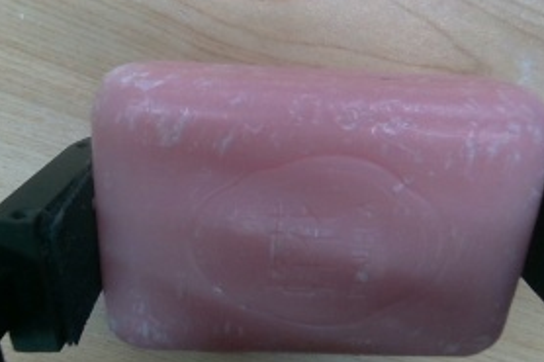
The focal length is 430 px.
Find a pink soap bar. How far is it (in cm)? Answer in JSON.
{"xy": [319, 194], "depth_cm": 6.3}
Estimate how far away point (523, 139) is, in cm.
6.2
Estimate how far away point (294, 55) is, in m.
0.099
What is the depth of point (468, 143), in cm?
6.2
